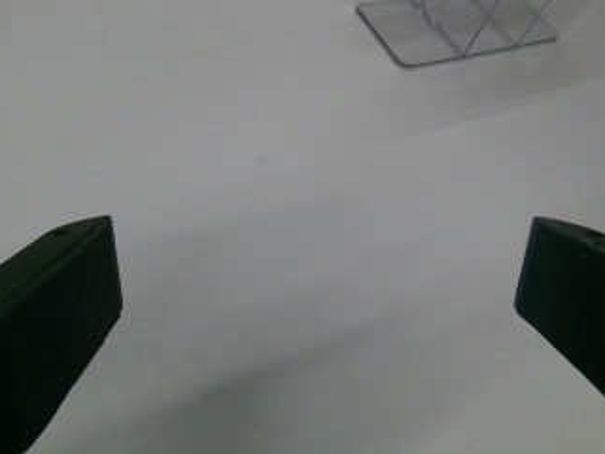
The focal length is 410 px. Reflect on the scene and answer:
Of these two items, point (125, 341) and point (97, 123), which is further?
point (97, 123)

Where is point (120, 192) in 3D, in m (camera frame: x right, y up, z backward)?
(-0.072, 0.014, -0.159)

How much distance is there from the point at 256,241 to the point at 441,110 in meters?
0.126

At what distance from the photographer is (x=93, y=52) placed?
19.4cm

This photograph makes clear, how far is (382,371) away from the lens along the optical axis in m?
0.144

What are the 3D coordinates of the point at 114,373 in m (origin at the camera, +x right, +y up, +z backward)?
(-0.059, -0.046, -0.127)

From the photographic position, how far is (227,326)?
0.141 meters

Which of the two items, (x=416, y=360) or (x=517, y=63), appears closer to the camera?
(x=416, y=360)

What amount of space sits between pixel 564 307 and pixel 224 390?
0.323 feet

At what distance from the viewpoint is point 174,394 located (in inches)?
5.03

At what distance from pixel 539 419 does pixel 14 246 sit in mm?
195

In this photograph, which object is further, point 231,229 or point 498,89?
point 498,89

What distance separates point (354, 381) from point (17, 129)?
0.166 meters

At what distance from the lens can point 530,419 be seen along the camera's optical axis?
145 millimetres

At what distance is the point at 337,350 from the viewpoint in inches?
5.68

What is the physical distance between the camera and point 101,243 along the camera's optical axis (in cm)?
8.0

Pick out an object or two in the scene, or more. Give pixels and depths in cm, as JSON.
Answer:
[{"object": "box", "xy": [467, 29], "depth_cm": 25.1}]

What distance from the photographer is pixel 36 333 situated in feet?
0.204
